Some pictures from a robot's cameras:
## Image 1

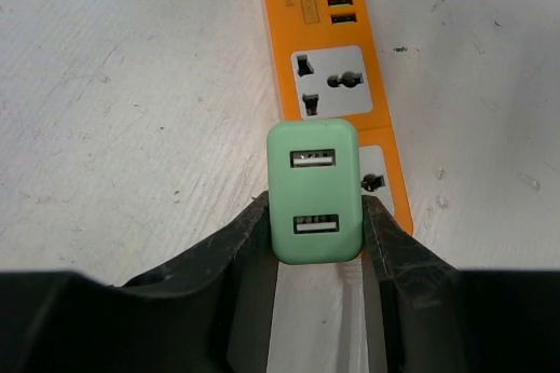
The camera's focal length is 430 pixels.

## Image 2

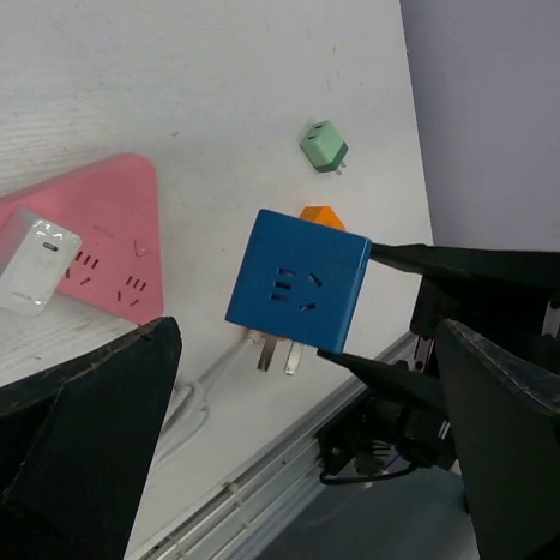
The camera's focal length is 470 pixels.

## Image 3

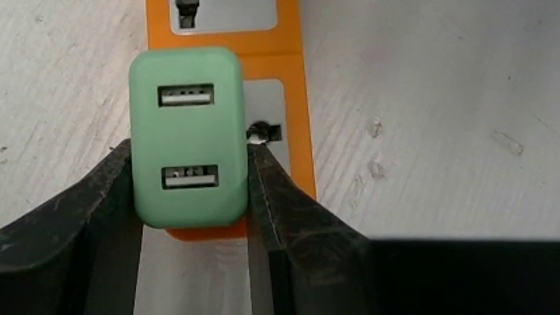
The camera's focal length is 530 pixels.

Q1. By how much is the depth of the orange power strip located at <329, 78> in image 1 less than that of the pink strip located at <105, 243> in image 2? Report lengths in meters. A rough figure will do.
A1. 0.14

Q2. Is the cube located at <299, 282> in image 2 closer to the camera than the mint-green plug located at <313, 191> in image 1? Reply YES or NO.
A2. NO

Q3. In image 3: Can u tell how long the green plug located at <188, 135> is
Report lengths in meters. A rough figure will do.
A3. 0.04

